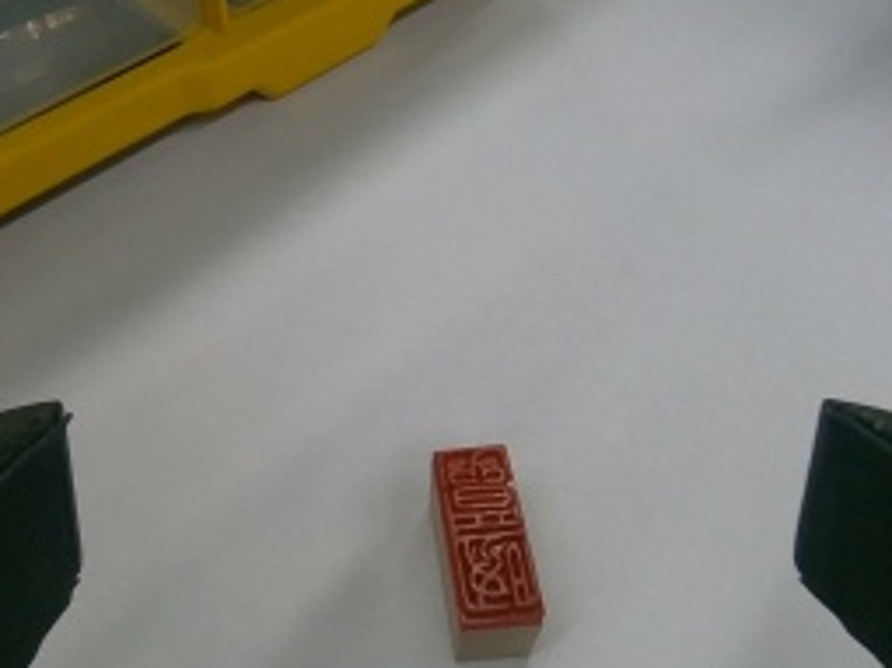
The breadth of the small stamp block is about 1.6 centimeters.
Based on the photo, the length of the small stamp block is estimated at 3.9 centimeters.
